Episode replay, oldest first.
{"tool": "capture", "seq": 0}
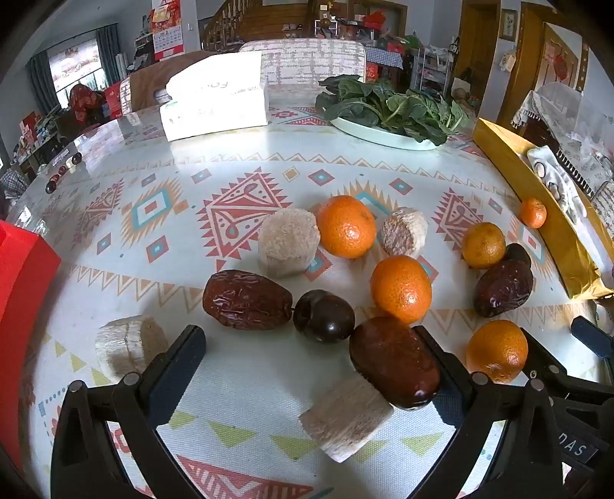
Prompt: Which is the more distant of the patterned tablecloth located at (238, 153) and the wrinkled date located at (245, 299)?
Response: the patterned tablecloth

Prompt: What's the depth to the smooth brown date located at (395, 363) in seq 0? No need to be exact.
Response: approx. 77mm

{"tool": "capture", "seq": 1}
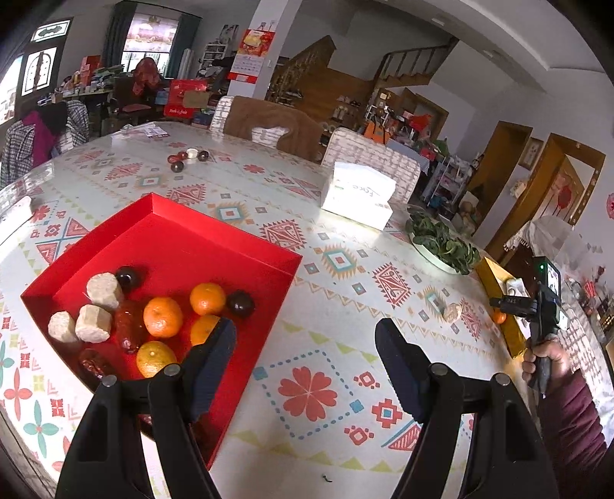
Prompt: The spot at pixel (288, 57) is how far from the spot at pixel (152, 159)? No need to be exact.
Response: approx. 3812mm

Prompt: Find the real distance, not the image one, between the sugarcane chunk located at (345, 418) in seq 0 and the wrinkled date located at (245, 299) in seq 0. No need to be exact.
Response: approx. 64mm

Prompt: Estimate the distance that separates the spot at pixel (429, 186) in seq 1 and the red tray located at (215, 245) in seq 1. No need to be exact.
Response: approx. 4080mm

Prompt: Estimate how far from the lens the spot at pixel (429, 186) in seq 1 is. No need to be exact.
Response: approx. 3489mm

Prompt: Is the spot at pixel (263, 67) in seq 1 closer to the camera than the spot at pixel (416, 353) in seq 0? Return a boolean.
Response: false

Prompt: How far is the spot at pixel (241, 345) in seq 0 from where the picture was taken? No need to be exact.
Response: approx. 110mm

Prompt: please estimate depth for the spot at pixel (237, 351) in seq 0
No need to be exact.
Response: approx. 109mm

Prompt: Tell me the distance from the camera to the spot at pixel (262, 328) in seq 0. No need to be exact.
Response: approx. 105mm

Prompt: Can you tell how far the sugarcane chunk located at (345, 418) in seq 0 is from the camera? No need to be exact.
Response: approx. 73mm

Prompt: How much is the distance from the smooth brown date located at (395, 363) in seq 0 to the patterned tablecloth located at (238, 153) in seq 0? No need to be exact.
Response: approx. 231mm

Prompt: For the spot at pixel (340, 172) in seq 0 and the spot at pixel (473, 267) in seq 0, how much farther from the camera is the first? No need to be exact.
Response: approx. 67mm

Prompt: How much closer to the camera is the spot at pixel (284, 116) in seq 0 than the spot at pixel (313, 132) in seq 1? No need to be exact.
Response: 553mm

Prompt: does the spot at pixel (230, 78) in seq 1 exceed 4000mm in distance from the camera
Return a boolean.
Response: false

